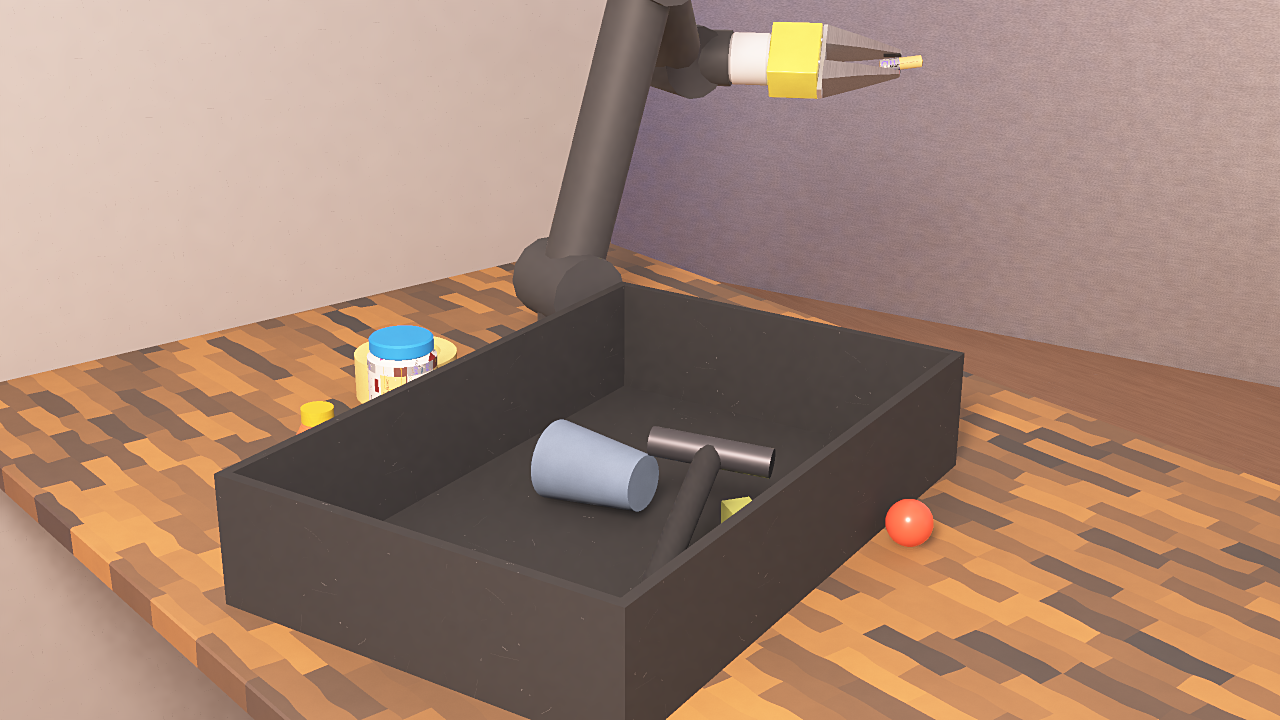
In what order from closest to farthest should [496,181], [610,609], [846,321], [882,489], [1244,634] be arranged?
[610,609] → [1244,634] → [882,489] → [496,181] → [846,321]

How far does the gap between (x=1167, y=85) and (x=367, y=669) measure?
2731 millimetres

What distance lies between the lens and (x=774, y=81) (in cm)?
202.0

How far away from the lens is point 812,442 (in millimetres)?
1715

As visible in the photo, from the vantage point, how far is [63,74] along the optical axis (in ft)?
5.97

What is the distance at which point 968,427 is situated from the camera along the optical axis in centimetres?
176.0

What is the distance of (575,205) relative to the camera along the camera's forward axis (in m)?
1.81

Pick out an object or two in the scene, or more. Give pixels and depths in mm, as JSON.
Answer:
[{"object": "cup", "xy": [592, 469], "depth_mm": 1525}]

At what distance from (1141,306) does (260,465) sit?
274.4 cm

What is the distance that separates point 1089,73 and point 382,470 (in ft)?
8.29

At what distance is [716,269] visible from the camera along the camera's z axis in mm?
4276

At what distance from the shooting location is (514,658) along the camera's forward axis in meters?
1.23

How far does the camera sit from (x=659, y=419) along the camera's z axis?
1.77 metres

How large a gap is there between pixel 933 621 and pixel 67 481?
84.1 cm

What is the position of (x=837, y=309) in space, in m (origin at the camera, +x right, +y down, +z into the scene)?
(0.482, -0.123, 4.083)

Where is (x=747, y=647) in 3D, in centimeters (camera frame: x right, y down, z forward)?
(8.6, 23.0, 134.0)

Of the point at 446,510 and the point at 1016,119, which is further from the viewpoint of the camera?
the point at 1016,119

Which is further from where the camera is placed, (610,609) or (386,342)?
(386,342)
